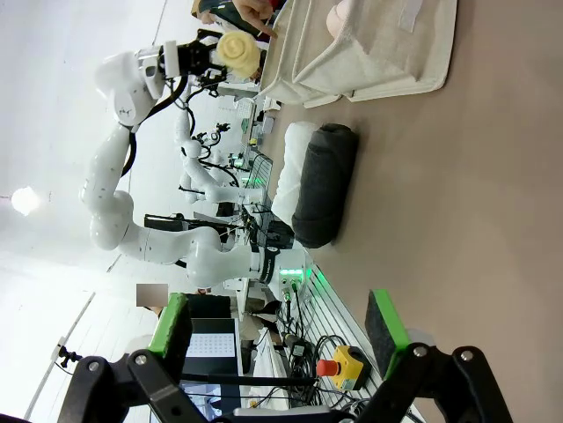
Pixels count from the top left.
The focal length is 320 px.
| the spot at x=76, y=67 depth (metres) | 3.43 |
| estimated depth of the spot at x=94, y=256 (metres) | 4.06 |
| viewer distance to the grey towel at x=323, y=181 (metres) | 0.51 |
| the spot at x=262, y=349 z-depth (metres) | 1.30 |
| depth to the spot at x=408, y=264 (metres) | 0.35 |
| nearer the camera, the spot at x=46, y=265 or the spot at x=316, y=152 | spot at x=316, y=152 |
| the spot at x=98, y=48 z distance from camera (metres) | 3.46 |
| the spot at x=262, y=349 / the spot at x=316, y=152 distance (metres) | 1.05 |
